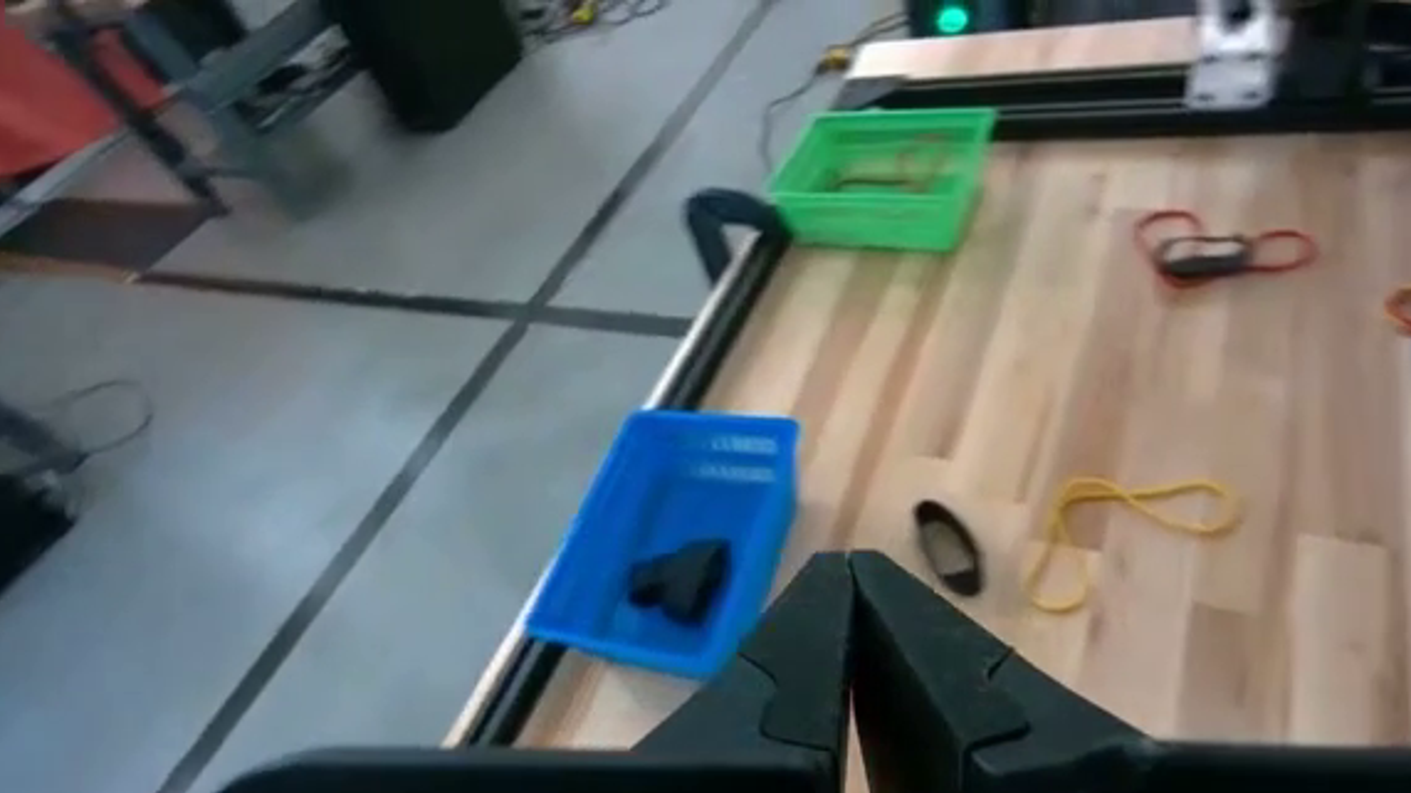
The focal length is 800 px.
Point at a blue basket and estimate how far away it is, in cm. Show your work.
Location: (695, 480)
Edges: (585, 502), (775, 565)
Span in the image = √((775 - 585)² + (565 - 502)²) = 200 px
Physical span ≈ 11.7 cm
Depth = focal length × physical span / span in the image = 800 × 11.7 / 200 = 46.8 cm
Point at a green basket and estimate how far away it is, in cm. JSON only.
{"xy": [861, 159], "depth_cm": 66.9}
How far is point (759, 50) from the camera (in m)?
2.930
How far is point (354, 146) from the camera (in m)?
3.366
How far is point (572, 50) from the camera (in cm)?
341.3
